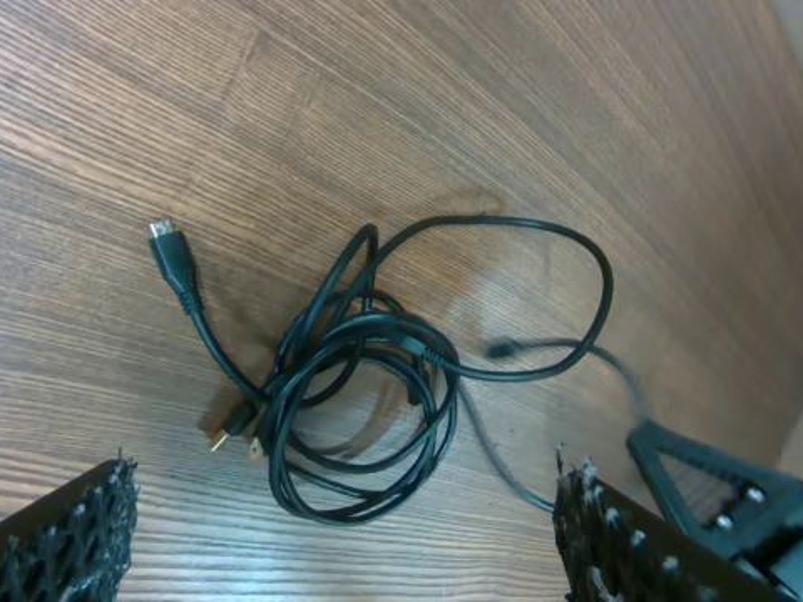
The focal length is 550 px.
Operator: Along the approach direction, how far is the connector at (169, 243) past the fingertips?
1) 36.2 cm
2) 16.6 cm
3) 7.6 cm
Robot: 2
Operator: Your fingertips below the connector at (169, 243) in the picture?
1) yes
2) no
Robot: 1
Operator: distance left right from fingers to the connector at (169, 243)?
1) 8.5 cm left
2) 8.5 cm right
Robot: 1
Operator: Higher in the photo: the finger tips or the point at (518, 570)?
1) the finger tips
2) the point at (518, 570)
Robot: 1
